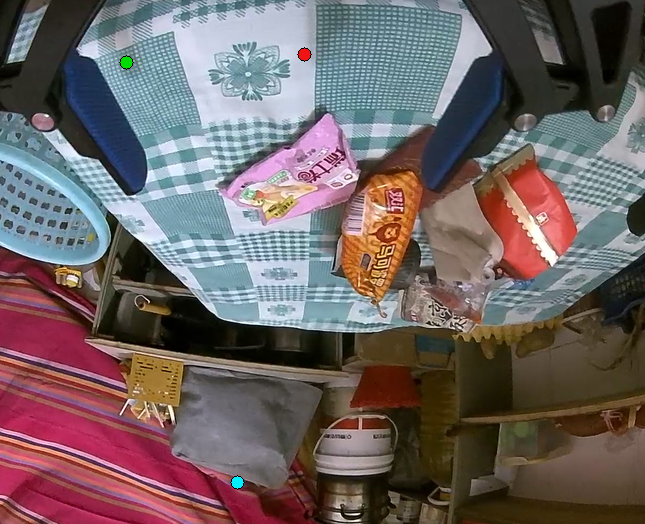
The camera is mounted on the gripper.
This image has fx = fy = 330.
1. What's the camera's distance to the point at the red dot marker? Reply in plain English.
Approximately 16.5 centimetres.
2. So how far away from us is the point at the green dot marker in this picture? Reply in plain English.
The camera is 15.1 centimetres from the point at the green dot marker.
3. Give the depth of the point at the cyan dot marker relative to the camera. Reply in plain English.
I'd estimate 100.4 centimetres.
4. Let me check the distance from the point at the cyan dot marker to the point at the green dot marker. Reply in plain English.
approx 128.3 centimetres
